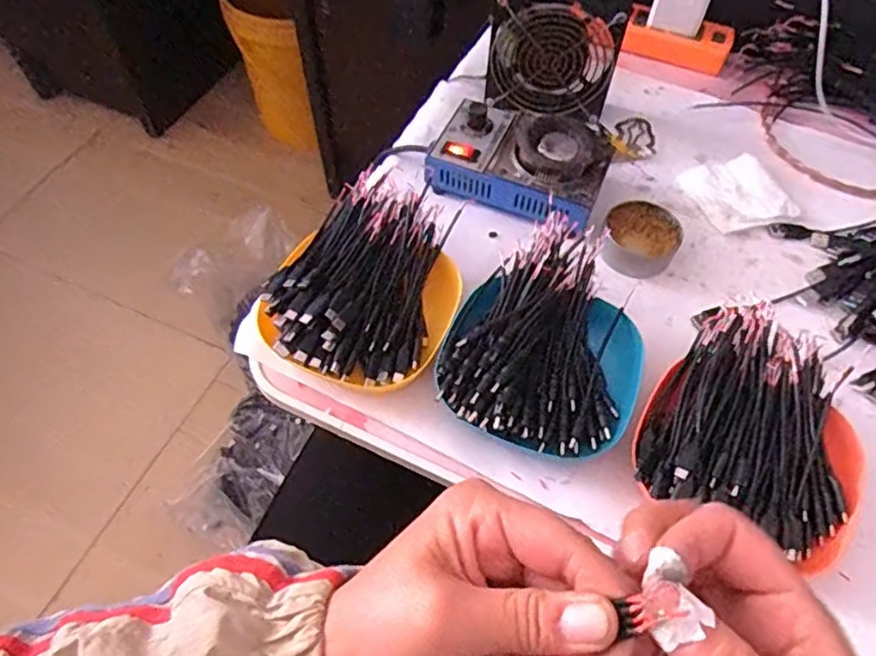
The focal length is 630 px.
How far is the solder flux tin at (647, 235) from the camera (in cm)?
53.7
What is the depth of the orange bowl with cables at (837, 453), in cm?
43.1
